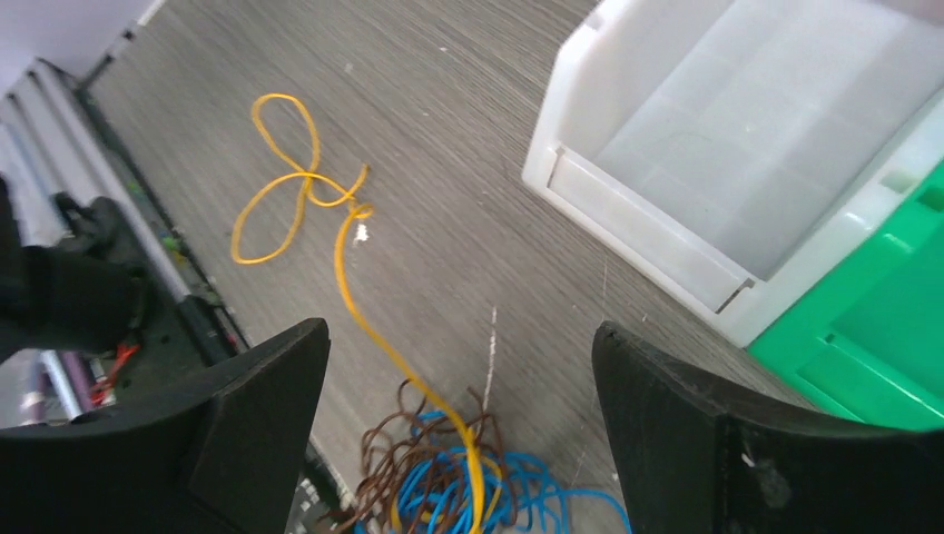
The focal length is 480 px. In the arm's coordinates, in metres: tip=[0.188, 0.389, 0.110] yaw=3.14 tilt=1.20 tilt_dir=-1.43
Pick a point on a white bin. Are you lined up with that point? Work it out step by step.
White bin: pixel (738, 139)
Going straight down, the gripper lands at: (526, 365)
Offset right in the image ≈ 0.109 m
Offset up in the image ≈ 0.101 m
Image right, in the arm's axes = (cos(yaw), sin(yaw)) = (cos(3.14), sin(3.14)) = (-1.000, 0.002)
Image up, in the arm's axes = (-sin(yaw), cos(yaw)) = (-0.002, -1.000)
Move = offset right × image right + offset up × image up = 0.109 × (-1.000, 0.002) + 0.101 × (-0.002, -1.000) = (-0.109, -0.101) m
Goal = tip + move = (0.188, 0.389) + (-0.109, -0.101) = (0.079, 0.288) m
Distance to move = √((-0.109)² + (-0.101)²) = 0.149 m
Lined up (within 0.02 m)? 0.149 ≥ 0.02, so no
